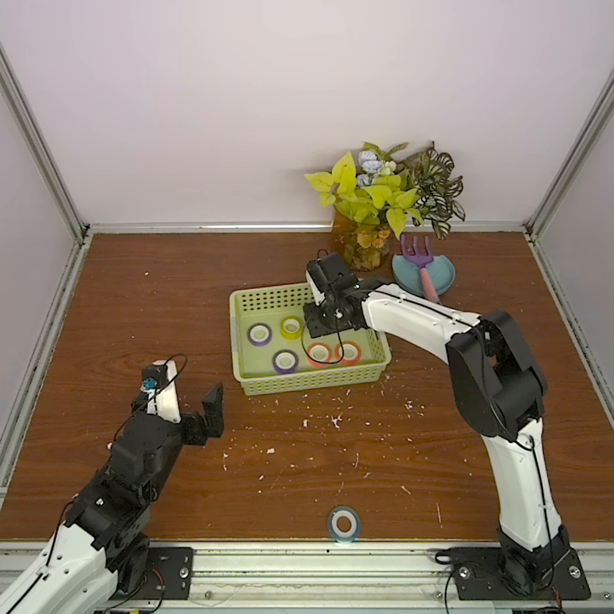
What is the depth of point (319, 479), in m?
0.84
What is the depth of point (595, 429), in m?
0.91
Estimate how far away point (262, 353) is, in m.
1.00
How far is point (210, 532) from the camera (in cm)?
79.3
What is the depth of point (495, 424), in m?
0.55
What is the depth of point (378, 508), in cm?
81.2
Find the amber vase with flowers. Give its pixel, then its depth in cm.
(371, 194), 93.1 cm
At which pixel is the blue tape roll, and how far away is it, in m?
(344, 521), 0.798 m
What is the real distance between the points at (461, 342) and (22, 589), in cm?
55.6
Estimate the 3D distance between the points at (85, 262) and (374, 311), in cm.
78.3
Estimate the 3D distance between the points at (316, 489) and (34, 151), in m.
0.90
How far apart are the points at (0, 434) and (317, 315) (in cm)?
67.0
